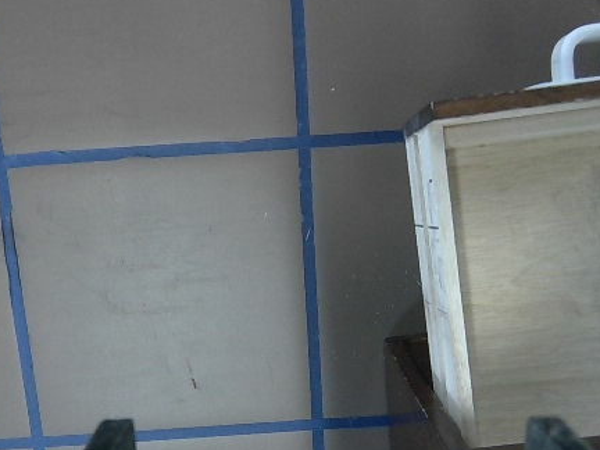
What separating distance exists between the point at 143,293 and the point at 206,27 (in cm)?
21.4

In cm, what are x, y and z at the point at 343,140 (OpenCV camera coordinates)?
(3.4, -6.6, 51.5)

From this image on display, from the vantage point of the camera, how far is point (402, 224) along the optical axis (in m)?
0.525

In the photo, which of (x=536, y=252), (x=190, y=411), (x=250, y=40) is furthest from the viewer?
(x=190, y=411)

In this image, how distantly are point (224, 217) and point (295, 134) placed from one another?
86 mm

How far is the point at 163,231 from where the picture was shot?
51.8cm

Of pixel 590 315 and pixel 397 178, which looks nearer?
pixel 590 315

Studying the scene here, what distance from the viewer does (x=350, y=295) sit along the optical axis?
53.0 cm

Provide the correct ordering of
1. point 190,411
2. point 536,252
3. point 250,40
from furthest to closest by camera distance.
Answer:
1. point 190,411
2. point 250,40
3. point 536,252

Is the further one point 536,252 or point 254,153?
point 254,153

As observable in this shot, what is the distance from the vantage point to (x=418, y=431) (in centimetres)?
42.0

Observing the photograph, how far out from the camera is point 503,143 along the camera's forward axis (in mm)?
410

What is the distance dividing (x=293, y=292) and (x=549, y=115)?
0.242m

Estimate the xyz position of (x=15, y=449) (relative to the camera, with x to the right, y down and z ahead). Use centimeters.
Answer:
(-24.2, 19.1, 53.6)

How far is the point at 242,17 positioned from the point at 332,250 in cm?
19.2

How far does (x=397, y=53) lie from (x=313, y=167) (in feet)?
0.353

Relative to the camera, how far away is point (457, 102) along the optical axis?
0.341 meters

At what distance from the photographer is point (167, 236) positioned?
519mm

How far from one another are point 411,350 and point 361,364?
5.4 centimetres

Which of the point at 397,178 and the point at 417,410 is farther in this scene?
the point at 397,178

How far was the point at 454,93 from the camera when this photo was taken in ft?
1.688

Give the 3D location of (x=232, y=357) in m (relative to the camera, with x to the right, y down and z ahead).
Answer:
(-0.056, 0.110, 0.533)

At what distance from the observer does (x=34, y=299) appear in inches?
20.50
